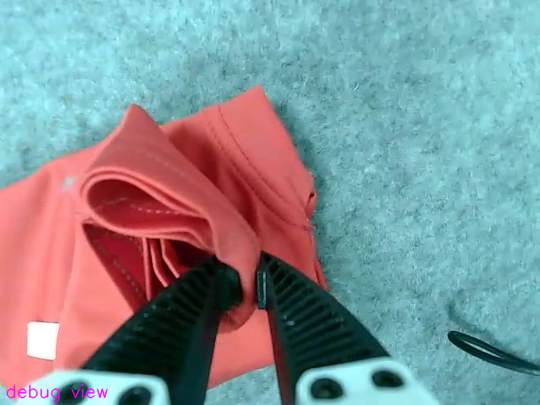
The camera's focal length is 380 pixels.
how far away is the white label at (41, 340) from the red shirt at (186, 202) approximately 11.7 centimetres
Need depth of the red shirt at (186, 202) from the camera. approximately 12.4 centimetres
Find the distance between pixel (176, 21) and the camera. approximately 17.0 centimetres
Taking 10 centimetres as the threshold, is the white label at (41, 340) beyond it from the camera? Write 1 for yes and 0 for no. 1
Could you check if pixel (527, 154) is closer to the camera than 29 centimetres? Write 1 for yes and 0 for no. 1
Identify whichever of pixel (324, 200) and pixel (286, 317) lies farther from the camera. pixel (324, 200)
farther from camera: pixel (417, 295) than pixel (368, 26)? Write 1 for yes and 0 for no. 1
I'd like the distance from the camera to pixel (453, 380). approximately 21.6 centimetres
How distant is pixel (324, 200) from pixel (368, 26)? approximately 8.3 centimetres
